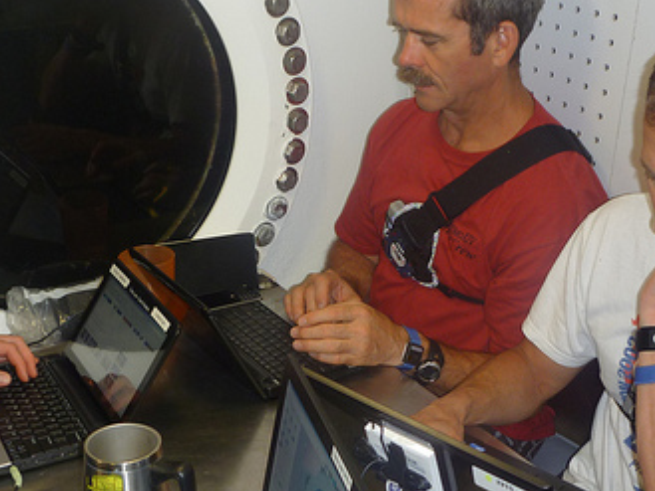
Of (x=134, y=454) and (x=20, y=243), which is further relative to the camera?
(x=20, y=243)

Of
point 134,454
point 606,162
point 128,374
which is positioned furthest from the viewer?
point 606,162

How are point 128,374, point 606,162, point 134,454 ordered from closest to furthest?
point 134,454 < point 128,374 < point 606,162

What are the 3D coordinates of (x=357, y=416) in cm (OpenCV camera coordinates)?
(4, 24, 132)

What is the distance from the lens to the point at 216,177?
2.48 m

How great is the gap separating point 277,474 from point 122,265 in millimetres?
686

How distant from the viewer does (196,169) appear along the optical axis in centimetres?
247

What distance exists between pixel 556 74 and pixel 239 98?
0.77 m

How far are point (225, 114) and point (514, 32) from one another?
2.43 feet

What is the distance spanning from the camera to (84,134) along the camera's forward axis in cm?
230

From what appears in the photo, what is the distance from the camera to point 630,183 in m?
2.15

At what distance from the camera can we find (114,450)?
1.43 meters

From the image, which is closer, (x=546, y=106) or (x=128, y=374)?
(x=128, y=374)

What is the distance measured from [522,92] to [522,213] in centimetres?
31

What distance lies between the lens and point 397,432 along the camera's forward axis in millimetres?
1263

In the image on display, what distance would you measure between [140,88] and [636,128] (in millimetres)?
1152

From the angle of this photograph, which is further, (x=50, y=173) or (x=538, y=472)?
(x=50, y=173)

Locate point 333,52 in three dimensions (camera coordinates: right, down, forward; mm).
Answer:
(14, -514, 2583)

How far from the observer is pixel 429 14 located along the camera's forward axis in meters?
2.14

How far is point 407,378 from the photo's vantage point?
195cm

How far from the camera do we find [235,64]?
238 centimetres

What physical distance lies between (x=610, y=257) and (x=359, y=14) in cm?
111

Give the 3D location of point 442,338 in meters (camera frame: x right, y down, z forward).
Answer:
(0.27, 0.22, 2.29)
